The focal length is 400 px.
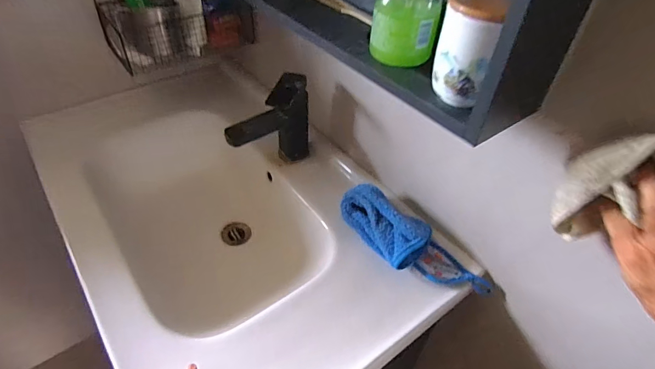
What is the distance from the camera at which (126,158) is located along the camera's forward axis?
793 mm

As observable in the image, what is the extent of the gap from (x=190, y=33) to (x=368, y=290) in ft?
2.097

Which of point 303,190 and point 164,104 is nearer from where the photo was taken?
point 303,190

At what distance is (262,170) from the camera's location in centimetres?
79.2

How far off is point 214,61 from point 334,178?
40.4 cm

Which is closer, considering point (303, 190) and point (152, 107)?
point (303, 190)

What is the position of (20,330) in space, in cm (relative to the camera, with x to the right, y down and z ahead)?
(-95.3, 45.2, 125.6)

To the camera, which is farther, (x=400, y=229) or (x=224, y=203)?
(x=224, y=203)

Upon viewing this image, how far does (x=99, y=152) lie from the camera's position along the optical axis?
769 mm

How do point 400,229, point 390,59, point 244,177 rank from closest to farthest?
point 390,59
point 400,229
point 244,177

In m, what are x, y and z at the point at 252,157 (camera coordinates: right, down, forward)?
(-0.150, -0.053, 0.796)

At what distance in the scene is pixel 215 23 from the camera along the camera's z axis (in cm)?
84.7

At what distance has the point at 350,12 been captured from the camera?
559 millimetres

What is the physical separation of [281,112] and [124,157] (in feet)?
1.134

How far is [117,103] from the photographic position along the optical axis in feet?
2.653

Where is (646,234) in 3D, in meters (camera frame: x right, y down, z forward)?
(0.285, 0.045, 0.361)

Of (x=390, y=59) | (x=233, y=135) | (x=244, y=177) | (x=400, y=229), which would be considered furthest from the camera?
(x=244, y=177)

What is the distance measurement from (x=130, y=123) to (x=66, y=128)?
0.377 feet

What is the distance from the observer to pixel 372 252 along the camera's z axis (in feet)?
2.015

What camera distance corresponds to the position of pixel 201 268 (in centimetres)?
78.9

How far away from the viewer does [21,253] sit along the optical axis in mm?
1242

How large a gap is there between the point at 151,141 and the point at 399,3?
24.03 inches

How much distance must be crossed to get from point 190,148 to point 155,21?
25.6 centimetres
